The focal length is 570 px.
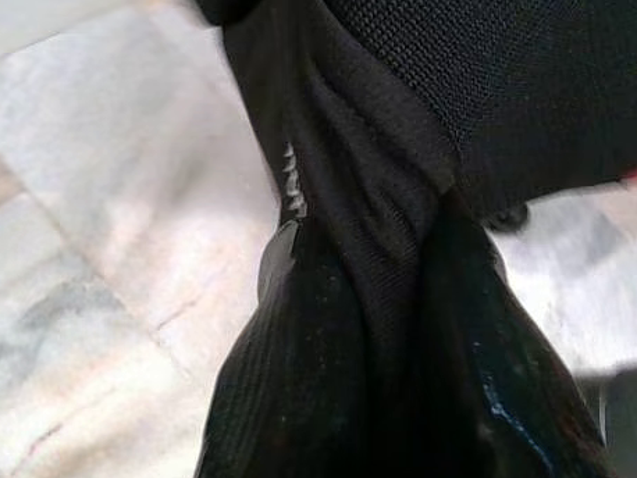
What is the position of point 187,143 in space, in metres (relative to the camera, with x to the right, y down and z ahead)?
(-0.203, -0.147, 0.863)

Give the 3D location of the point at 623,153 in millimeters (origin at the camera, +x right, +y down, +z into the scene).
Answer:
(60, -17, 108)

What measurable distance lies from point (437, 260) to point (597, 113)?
0.169 feet

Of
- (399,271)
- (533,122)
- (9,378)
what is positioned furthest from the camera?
(9,378)

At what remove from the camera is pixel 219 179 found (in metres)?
0.85

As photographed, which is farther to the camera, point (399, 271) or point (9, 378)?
point (9, 378)

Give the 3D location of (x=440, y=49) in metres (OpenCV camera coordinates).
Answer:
(0.017, -0.026, 0.075)

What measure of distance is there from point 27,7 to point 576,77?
1.02 metres

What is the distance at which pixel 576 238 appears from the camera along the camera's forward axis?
862 millimetres

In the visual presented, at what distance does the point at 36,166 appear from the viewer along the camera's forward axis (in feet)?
2.82

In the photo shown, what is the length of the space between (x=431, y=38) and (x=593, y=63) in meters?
0.04

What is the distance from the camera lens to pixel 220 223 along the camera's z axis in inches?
33.26

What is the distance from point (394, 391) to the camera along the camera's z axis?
0.218 ft

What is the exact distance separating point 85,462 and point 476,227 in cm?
85.4

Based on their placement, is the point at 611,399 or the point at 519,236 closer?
the point at 611,399

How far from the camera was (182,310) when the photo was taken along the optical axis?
32.51 inches

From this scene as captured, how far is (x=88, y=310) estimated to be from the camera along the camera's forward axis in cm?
82.5

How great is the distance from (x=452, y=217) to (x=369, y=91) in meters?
0.02

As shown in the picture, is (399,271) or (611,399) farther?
(611,399)

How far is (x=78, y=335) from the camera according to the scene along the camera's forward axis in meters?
0.82

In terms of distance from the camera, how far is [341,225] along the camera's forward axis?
7.1cm

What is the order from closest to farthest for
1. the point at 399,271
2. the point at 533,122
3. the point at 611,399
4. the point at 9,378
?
the point at 399,271
the point at 533,122
the point at 611,399
the point at 9,378

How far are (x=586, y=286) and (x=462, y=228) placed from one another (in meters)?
0.87
